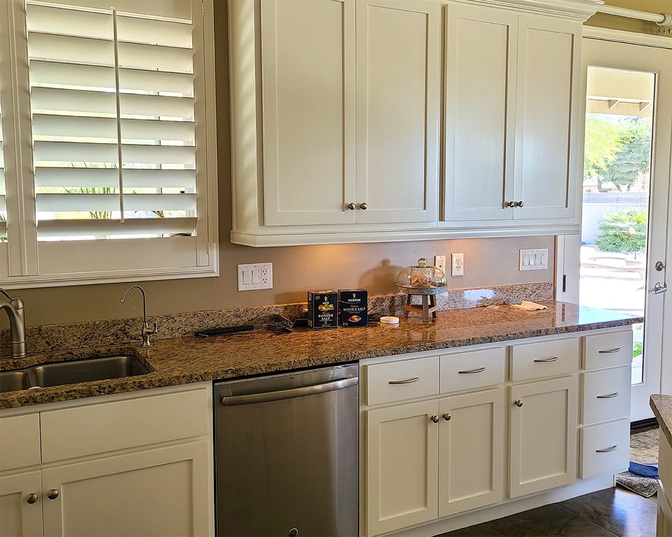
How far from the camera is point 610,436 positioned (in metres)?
3.06

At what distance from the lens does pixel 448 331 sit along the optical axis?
2.74 m

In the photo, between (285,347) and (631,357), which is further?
(631,357)

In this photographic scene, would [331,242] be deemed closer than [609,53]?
Yes

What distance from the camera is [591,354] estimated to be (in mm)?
2939

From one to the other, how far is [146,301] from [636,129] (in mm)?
2963

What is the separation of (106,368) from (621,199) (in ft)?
9.83

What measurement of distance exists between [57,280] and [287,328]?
930mm

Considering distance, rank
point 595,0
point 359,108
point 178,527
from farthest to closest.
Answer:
point 595,0, point 359,108, point 178,527

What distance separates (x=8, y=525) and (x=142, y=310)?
93 centimetres

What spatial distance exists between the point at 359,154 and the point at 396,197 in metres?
0.26

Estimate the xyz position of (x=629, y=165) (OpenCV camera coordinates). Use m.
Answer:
(1.74, -0.61, 3.75)

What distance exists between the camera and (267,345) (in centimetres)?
248

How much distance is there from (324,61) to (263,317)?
43.9 inches

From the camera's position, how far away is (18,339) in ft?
7.55

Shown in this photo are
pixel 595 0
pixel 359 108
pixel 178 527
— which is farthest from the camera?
pixel 595 0

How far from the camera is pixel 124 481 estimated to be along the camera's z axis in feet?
6.76

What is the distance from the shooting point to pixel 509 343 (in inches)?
107

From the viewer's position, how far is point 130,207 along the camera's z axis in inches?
97.0

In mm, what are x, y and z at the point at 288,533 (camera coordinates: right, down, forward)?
(-174, 974, 2324)

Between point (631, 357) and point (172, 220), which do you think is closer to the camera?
point (172, 220)

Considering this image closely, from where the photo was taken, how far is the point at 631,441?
12.3ft

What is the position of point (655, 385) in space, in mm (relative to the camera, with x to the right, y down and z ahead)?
(1985, 725, 3936)
